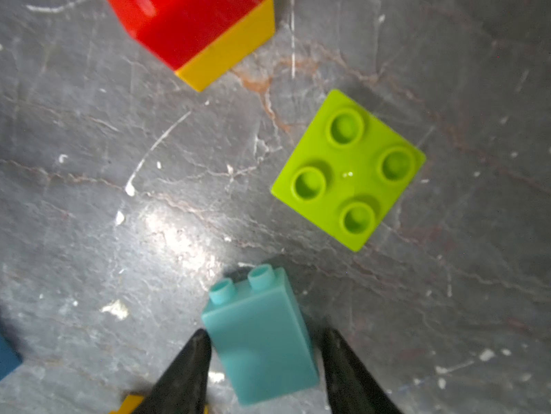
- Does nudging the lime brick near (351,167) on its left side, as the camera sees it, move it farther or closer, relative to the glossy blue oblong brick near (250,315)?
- farther
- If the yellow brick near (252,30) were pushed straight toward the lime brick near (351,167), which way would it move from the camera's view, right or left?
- right
